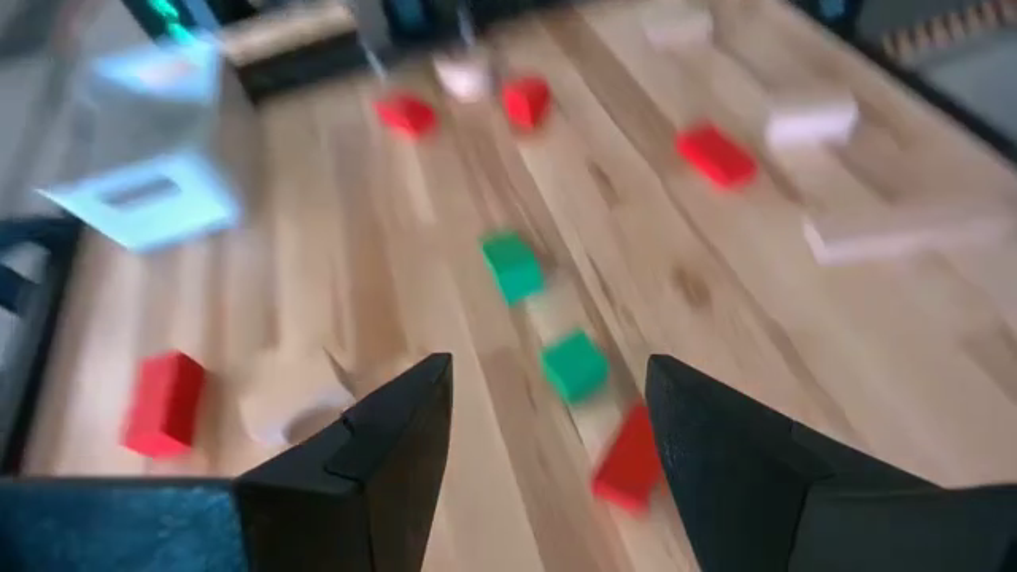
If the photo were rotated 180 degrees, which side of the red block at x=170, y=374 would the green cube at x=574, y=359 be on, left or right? Left.
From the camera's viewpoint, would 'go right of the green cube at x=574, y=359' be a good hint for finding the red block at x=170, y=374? No.
